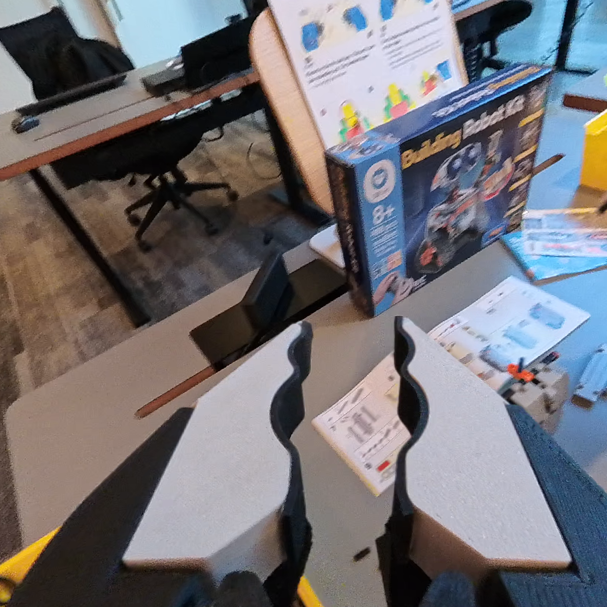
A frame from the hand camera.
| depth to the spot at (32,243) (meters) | 2.956 |
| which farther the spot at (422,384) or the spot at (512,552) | spot at (422,384) |
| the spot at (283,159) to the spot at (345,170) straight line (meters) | 1.937 |
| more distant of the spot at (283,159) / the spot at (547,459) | spot at (283,159) |
